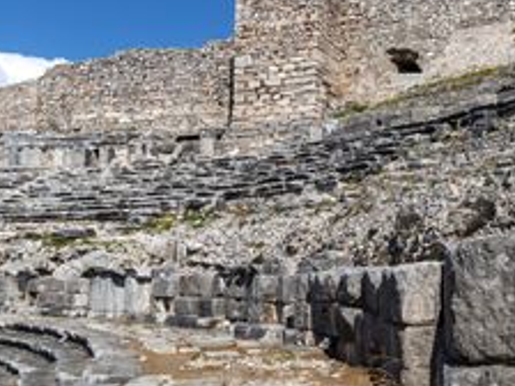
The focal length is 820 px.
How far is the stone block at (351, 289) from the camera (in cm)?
772.3
